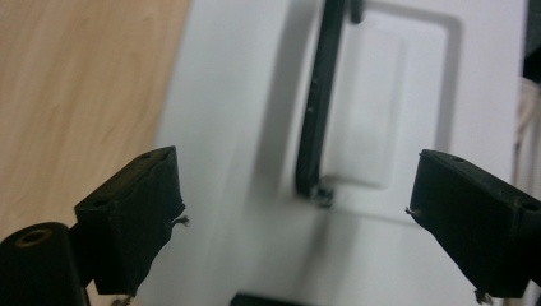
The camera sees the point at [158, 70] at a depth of 28.8cm.
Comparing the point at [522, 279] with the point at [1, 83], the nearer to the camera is the point at [522, 279].
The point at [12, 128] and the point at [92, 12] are 14.5cm apart.
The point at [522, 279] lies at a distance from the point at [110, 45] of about 35.3cm.
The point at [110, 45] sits 29.1cm from the camera.
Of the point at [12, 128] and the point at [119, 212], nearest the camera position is the point at [119, 212].
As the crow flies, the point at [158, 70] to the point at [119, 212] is 25.9cm.
